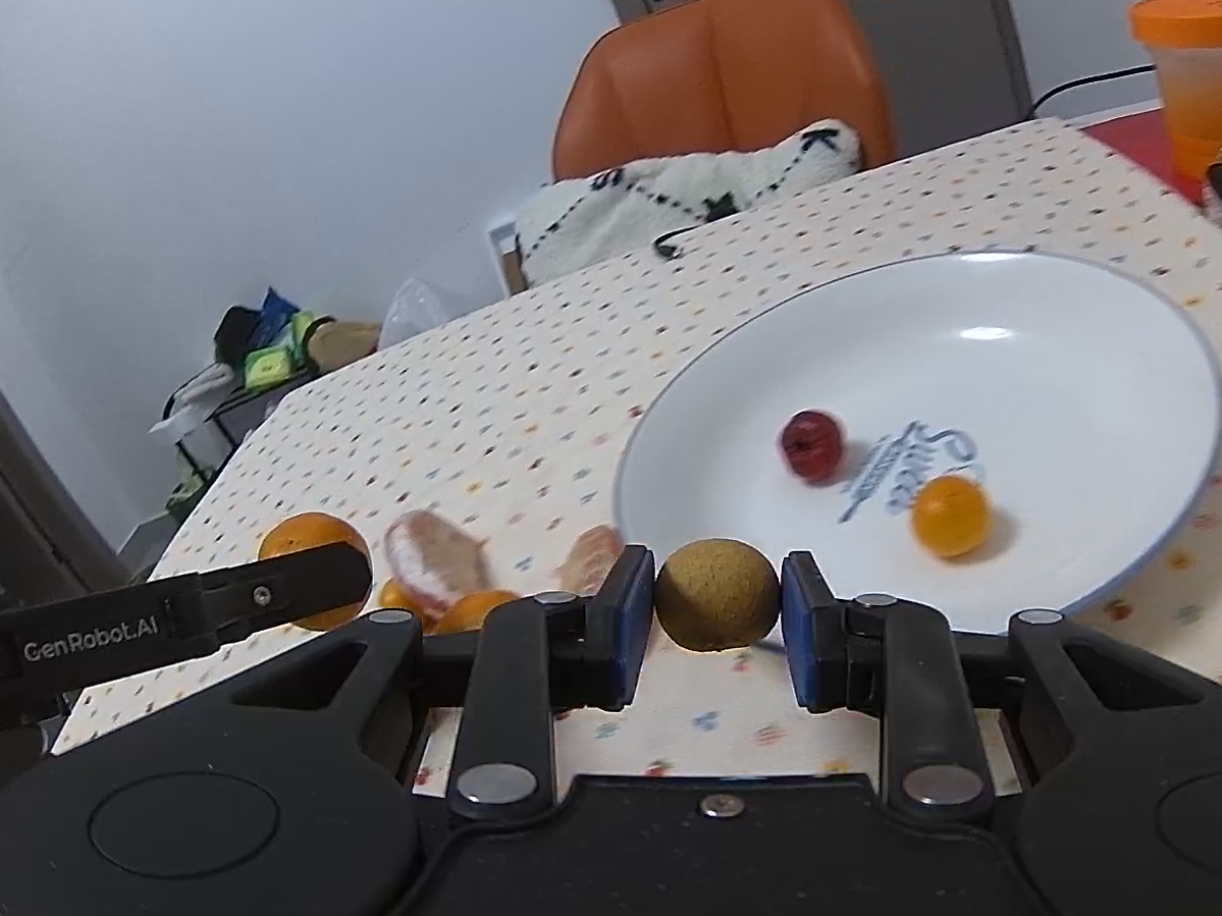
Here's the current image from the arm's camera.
1. Which half of the photo should I crop off to remove the white plate at pixel (1043,378), right or left?
Right
2. To set a sponge in the same half of the image as the dark red fruit at pixel (810,442), should the robot put it in the right or left half?
Right
